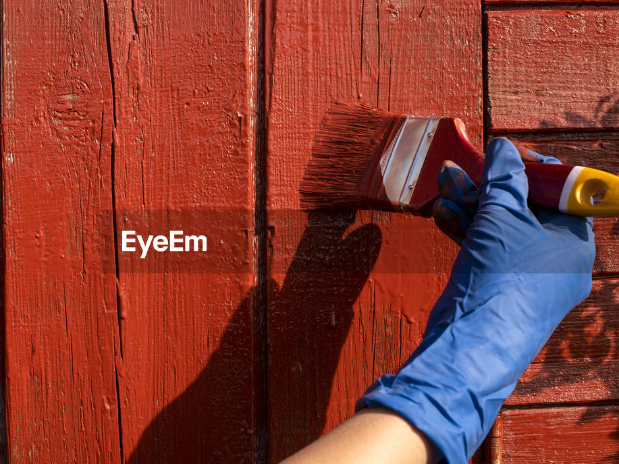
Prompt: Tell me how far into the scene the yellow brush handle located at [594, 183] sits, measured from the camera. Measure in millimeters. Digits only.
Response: 353

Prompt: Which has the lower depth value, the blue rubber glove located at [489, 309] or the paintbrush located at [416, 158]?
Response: blue rubber glove

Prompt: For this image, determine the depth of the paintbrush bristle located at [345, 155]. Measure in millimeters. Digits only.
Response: 424

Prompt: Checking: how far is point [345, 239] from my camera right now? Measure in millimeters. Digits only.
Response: 433

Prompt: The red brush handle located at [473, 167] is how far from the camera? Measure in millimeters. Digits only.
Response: 390

